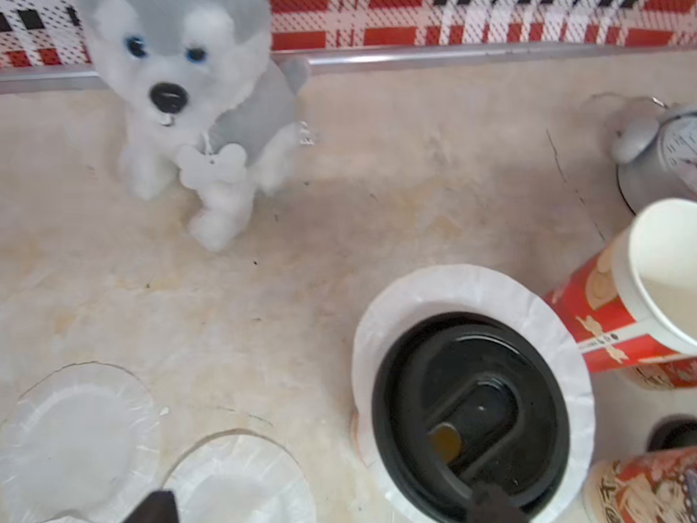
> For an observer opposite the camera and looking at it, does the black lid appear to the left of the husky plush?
Yes.
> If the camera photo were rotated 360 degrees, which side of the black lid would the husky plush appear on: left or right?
Left.
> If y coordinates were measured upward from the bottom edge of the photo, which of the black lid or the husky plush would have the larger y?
The husky plush.
